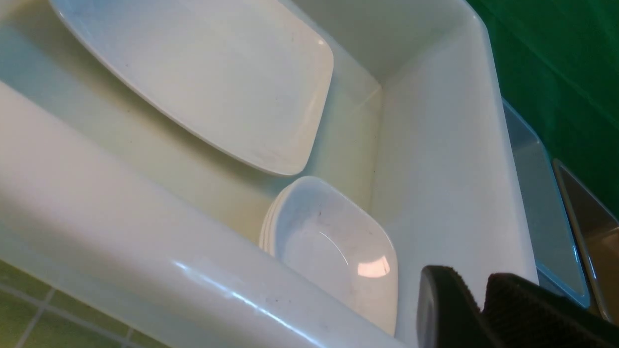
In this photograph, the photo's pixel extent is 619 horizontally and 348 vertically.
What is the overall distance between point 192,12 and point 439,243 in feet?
0.946

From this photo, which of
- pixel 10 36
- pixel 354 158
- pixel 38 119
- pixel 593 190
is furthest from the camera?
pixel 593 190

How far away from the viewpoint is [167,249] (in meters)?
0.135

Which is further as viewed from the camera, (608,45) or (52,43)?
(608,45)

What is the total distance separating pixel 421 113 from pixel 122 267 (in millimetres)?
386

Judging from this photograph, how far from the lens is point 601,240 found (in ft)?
2.459

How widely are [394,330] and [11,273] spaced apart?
233 millimetres

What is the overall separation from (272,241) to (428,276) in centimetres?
17.8

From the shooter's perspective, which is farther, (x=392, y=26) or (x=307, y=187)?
(x=392, y=26)

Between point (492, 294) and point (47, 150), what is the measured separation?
0.126 m

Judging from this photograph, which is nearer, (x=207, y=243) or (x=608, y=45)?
(x=207, y=243)

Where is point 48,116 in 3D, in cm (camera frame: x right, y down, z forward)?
(-7.8, -1.7, 13.5)

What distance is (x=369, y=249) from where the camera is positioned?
347mm

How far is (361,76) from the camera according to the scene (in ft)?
1.820

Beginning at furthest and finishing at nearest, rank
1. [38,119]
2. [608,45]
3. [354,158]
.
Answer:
[608,45] → [354,158] → [38,119]

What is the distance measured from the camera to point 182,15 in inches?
15.40

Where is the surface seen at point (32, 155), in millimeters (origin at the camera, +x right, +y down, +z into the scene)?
(-77, -5, 125)

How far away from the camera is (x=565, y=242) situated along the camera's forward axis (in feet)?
1.749

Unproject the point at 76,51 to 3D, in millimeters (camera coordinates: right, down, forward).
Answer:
(-158, -83, 306)

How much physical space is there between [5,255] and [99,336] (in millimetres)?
63

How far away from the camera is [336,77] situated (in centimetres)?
51.2

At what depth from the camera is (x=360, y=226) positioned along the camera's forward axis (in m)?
0.351

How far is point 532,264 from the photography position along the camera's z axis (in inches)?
11.24
